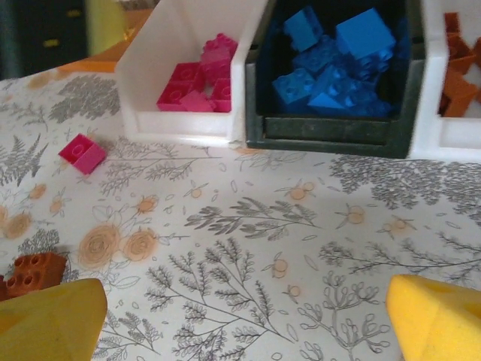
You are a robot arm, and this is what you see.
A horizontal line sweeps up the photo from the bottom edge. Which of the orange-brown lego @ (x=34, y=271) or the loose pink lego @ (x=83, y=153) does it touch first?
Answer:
the orange-brown lego
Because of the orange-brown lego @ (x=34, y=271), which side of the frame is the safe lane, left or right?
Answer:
right
